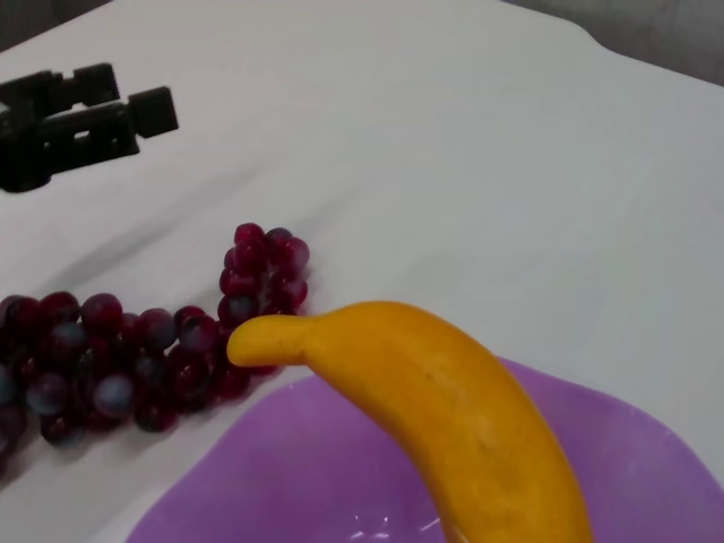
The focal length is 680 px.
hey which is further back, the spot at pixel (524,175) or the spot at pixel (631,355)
spot at pixel (524,175)
